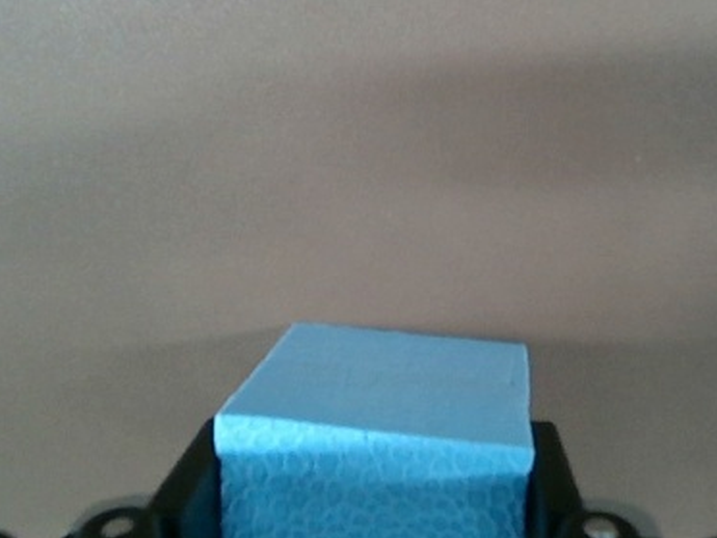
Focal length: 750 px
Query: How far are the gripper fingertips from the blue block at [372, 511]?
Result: 3 cm
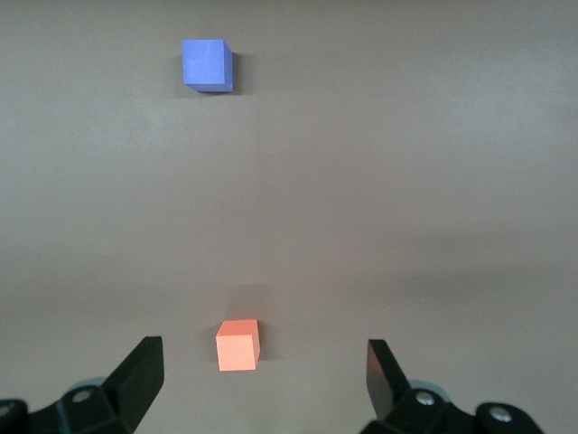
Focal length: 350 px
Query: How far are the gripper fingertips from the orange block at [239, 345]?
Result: 44 cm
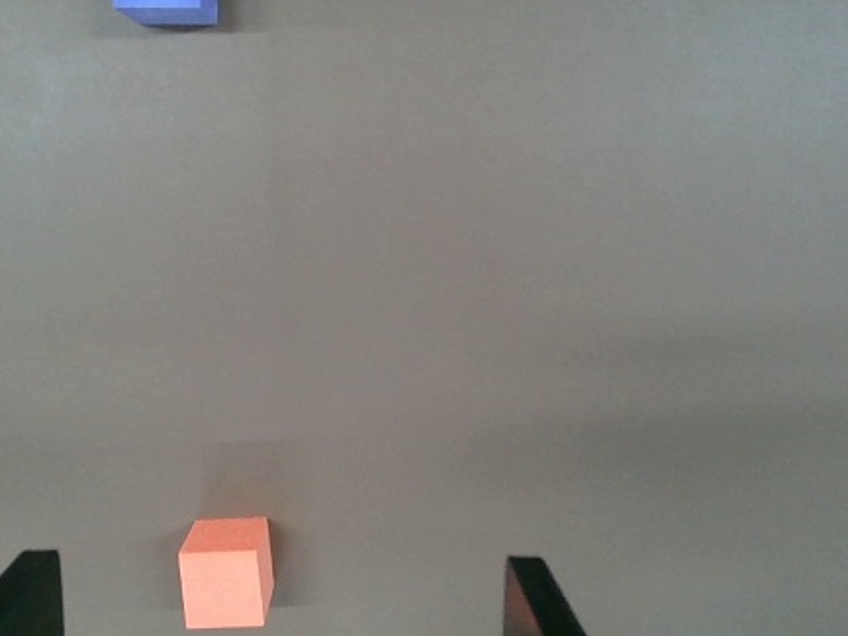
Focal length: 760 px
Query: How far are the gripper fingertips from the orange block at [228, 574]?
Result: 44 cm
